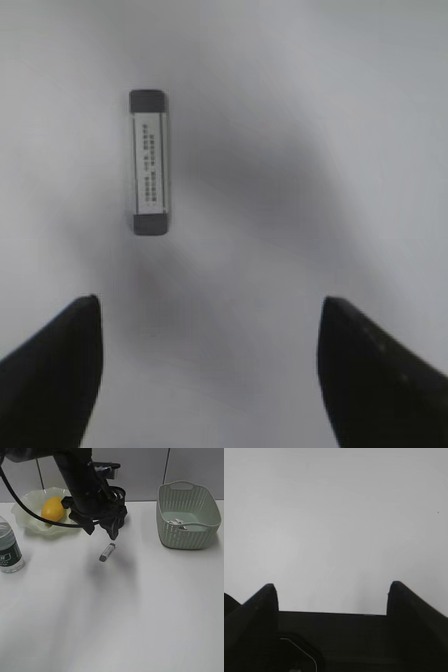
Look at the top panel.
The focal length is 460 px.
In the end effector frame, what up/down move lines me up with the eraser @ (150,163)? I need it in centimetres. A rough figure will do. Answer in JSON. Use signs: + is down.

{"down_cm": -2}

How far is it, along the gripper's heading, from the fingertips to the eraser @ (150,163)? I need it in centimetres. A rough figure will do. Answer in JSON.

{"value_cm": 9}

Left or right of the claw is the eraser @ (150,163)? Answer in JSON.

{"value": "left"}

